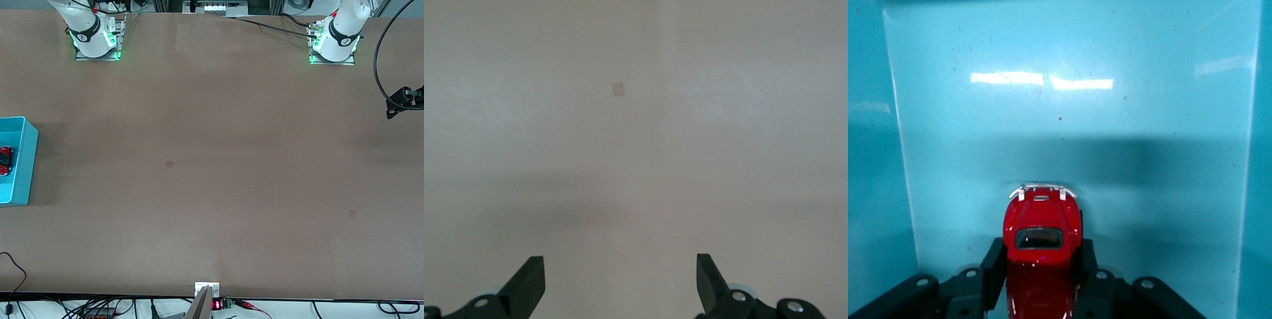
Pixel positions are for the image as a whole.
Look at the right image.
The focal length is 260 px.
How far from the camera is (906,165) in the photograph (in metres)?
0.170

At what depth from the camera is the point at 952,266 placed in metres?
0.180

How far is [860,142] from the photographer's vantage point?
0.140 m

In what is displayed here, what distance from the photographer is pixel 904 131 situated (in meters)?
0.166

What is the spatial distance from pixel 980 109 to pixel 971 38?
1.65 inches

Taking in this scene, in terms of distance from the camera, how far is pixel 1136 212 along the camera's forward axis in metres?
0.164

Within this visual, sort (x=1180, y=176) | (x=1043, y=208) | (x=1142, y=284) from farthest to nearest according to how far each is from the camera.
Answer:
(x=1180, y=176)
(x=1043, y=208)
(x=1142, y=284)

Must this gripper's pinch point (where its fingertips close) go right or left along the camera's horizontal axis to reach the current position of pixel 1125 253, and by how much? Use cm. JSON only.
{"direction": "right", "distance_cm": 5.3}

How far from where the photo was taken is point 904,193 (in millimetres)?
171

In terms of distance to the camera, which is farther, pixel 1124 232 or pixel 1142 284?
pixel 1124 232

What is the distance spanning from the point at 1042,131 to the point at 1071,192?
4.2 cm

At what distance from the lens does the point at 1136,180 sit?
161 millimetres

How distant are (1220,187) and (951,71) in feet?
0.595

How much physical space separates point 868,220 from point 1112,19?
7.09 inches

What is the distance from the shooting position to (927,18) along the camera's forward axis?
15.3 centimetres

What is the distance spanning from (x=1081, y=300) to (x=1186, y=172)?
105mm

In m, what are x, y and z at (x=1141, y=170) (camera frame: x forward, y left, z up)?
(0.160, -0.050, -0.006)

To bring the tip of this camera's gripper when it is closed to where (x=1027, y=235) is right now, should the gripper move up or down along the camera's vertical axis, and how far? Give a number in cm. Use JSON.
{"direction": "up", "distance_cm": 2.3}

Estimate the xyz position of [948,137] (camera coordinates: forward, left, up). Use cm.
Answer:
(16.5, 7.3, 1.5)

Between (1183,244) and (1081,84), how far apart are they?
121 millimetres

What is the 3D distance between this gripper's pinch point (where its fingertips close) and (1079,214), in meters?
0.041

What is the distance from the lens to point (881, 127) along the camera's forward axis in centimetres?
15.3

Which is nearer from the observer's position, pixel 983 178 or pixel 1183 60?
pixel 1183 60

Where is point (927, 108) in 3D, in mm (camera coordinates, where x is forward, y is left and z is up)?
(163, 86, 33)

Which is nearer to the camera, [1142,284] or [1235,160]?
[1142,284]

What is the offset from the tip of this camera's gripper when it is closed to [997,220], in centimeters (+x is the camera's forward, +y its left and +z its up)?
(0.8, 3.2, 2.0)

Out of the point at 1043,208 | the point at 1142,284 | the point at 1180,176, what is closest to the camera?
the point at 1142,284
